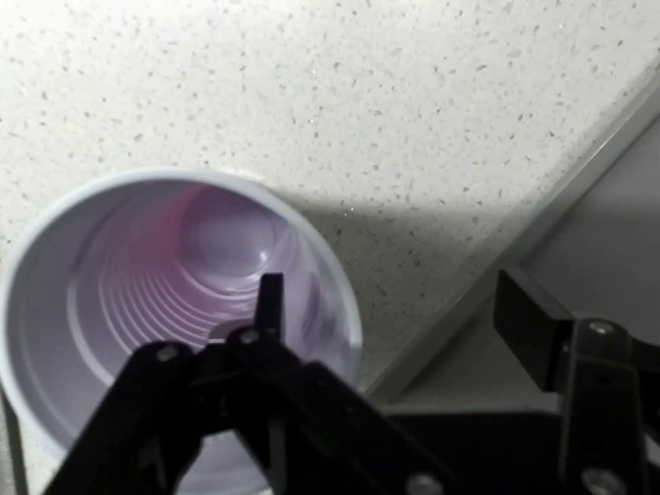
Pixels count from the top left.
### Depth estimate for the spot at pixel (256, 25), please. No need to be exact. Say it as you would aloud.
Twenty-two centimetres

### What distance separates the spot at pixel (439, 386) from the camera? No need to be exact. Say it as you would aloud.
Twenty-six centimetres

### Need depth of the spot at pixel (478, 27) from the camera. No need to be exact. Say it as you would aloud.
Twenty-two centimetres

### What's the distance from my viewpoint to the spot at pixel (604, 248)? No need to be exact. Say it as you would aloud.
Twenty-five centimetres

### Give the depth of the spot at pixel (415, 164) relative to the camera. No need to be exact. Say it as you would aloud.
Twenty-three centimetres

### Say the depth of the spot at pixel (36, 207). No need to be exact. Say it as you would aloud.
Twenty-three centimetres

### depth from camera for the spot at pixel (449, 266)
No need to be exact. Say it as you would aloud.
Twenty-five centimetres

